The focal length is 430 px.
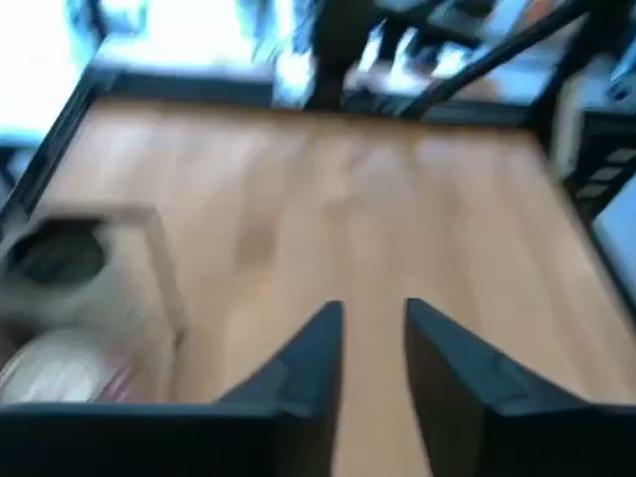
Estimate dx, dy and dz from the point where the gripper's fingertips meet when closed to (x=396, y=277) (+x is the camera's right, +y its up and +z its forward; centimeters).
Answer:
(8.1, -2.6, 39.8)

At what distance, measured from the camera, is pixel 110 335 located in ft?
0.904

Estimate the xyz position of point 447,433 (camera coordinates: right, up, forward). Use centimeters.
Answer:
(2.3, -3.4, 7.4)

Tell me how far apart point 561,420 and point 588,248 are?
632 mm

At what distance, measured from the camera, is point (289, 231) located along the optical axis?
1.759ft

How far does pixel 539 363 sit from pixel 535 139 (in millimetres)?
426

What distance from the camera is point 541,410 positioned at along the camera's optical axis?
54 millimetres

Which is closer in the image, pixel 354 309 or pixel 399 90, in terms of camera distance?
pixel 354 309

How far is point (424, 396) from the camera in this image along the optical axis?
0.086m

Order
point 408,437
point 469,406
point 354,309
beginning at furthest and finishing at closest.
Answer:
point 354,309
point 408,437
point 469,406

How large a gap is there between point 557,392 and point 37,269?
260 mm

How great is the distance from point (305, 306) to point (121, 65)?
52.8 centimetres

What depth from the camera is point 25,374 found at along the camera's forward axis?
0.756 feet

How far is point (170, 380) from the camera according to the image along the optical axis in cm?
40.3

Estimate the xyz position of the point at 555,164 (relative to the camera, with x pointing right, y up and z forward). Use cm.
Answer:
(37.9, 11.7, 67.1)

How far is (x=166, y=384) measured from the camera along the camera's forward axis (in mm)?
362

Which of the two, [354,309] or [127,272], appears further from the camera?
[354,309]

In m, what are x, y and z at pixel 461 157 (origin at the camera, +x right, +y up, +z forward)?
(0.226, 0.128, 0.670)

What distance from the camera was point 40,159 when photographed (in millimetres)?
547

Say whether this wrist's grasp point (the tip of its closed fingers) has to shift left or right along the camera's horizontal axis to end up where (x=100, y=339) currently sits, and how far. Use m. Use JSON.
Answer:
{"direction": "left", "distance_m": 0.150}

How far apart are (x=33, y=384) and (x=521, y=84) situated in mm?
864

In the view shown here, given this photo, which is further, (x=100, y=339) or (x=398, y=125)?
(x=398, y=125)

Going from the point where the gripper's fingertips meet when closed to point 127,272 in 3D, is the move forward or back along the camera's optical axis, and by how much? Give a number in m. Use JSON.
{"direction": "forward", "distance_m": 0.169}

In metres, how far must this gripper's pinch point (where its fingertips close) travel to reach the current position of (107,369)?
0.194

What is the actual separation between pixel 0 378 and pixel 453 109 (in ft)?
2.306

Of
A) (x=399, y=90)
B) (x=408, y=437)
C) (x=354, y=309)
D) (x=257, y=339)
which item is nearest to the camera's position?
(x=408, y=437)

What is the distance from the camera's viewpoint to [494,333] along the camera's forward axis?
0.472 metres
